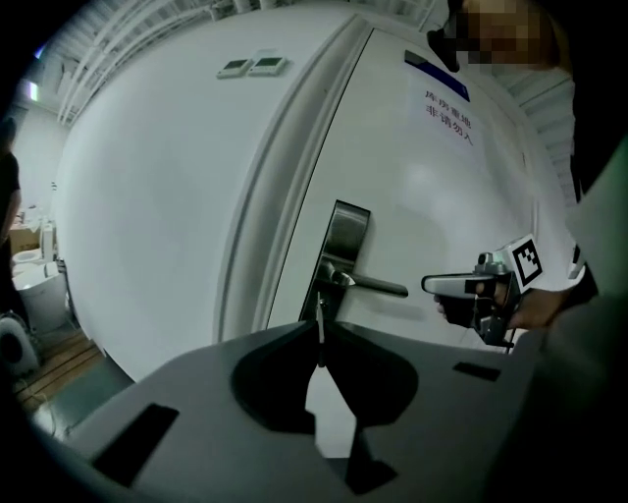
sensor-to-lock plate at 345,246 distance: 268 millimeters.
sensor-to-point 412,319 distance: 295 millimeters.
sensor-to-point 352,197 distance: 272 millimeters.
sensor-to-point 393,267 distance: 284 millimeters.
